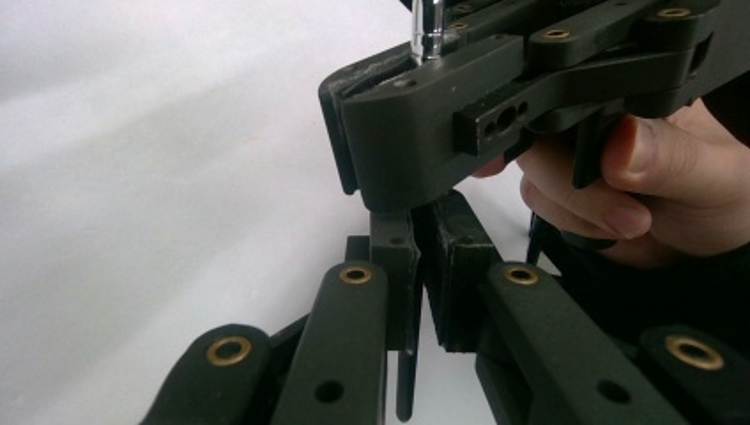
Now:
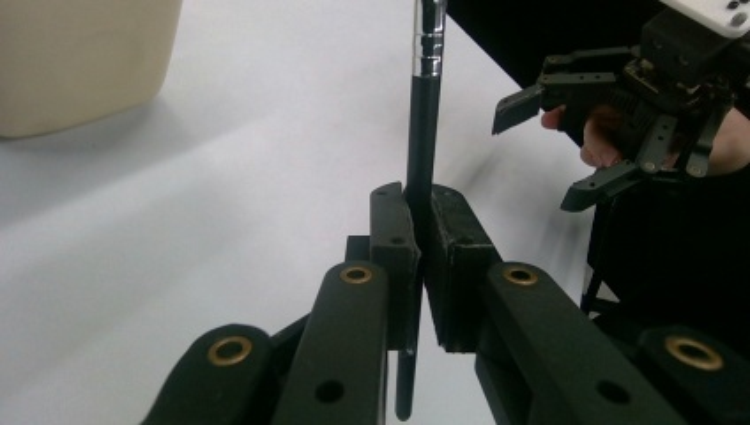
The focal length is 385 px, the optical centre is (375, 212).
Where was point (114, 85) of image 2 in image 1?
out of view
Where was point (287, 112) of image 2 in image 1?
[132, 71]
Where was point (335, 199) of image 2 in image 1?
[200, 187]
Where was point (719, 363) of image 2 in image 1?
on the gripper
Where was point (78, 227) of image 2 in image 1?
out of view
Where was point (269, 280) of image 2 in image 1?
[74, 312]
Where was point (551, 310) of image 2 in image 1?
on the gripper
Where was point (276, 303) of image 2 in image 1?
[84, 346]
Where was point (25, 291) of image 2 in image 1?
out of view
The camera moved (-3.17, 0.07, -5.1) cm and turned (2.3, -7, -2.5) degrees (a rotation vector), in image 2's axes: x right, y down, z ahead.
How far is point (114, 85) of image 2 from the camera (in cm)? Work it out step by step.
Match in image 1: out of view, so can't triangulate
Depth ≈ 15.9 cm
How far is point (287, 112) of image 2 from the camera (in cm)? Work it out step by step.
Match in image 1: (132, 71)
Lens distortion: small
Corrected for the turn = (132, 71) rotated by (-2.3, 7, 2.5) degrees = (201, 88)
Parallax in x = 201 − 287 = -86 px
Pixels from centre = 201 − 375 = -174 px
Depth = (focal length × move right − pixels from centre × move ahead) / parallax = (385 × (-3.17) − (-174) × (-5.1)) / (-86) = (-1220.45 − 887.4) / (-86) = -2107.85 / (-86) = 24.5 cm
